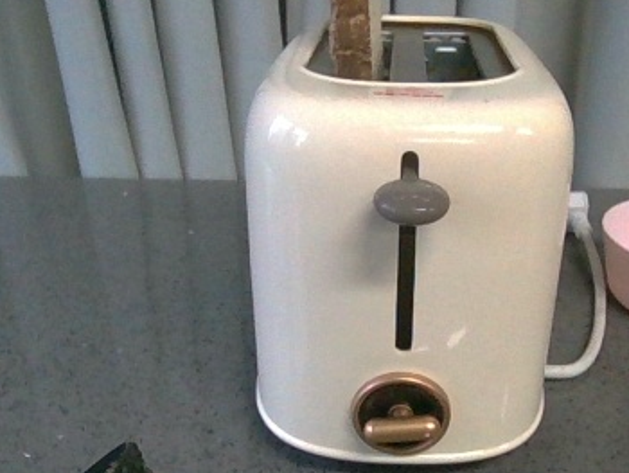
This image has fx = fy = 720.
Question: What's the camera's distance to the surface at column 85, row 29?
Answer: 60.6 centimetres

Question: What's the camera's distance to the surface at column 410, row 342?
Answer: 26.7 centimetres

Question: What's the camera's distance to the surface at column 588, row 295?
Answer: 44.5 centimetres

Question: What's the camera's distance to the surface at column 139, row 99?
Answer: 63.0 centimetres

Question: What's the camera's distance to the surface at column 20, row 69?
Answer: 65.3 centimetres

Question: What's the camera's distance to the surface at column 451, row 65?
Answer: 40.5 centimetres

